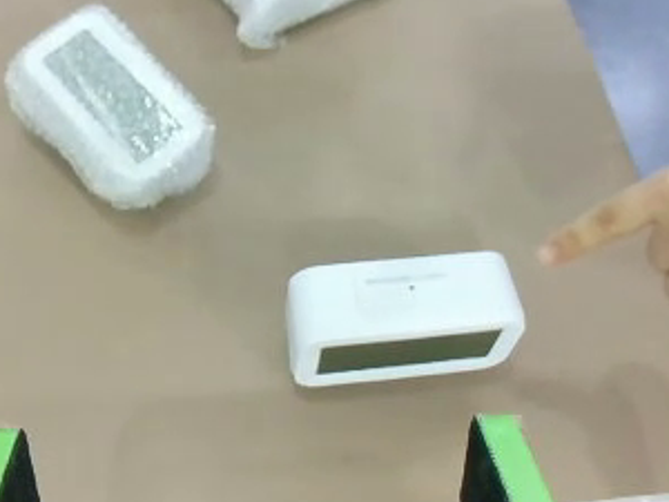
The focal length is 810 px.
Please report the distance between the lens and pixel (85,105).
Answer:
around 52 centimeters
As seen in the photo, which lies farther from the camera: pixel (650,206) or pixel (551,10)?
Answer:
pixel (551,10)
closer to camera: pixel (170,244) or pixel (569,65)?
Answer:
pixel (170,244)
What's the distance from my viewpoint to pixel (438,476)?
Answer:
around 48 centimeters
depth from camera for pixel (284,338)
Answer:
around 52 centimeters
In three-dimensional space, how far apart are pixel (650,206) and pixel (569,65)?
Answer:
around 33 centimeters
